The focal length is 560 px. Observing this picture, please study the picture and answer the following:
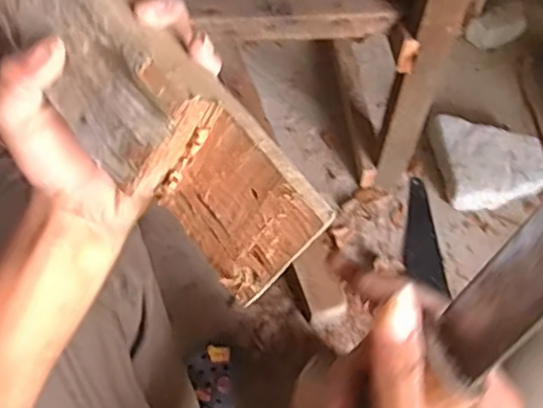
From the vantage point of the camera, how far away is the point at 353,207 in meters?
1.034

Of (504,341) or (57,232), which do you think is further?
(57,232)

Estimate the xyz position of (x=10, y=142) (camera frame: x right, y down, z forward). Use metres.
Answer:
(-0.131, -0.032, 0.295)

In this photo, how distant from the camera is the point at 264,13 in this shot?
77.6 cm

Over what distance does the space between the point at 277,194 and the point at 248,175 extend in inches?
0.69

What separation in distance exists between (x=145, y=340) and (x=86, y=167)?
316 millimetres

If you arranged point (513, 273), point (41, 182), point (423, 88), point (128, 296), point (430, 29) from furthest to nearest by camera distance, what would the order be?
1. point (423, 88)
2. point (430, 29)
3. point (128, 296)
4. point (41, 182)
5. point (513, 273)

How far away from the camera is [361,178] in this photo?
1042 millimetres

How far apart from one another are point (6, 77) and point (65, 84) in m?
0.027

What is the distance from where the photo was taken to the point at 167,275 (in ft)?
3.240

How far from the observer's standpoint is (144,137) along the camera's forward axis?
253 millimetres

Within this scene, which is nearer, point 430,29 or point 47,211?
point 47,211

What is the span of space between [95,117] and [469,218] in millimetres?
896

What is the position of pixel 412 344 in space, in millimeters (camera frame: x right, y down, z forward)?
(58, 57, 234)

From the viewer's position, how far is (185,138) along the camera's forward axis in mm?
255

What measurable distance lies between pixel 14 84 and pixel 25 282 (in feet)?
0.364

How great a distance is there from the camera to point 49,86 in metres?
0.278

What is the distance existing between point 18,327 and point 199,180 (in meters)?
0.142

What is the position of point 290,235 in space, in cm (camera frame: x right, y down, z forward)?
(0.9, 1.2, 24.2)

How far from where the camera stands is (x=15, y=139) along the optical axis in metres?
0.294

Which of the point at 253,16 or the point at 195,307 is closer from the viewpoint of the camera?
the point at 253,16

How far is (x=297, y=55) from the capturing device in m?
1.239

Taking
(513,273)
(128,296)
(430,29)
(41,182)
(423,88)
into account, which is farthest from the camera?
(423,88)
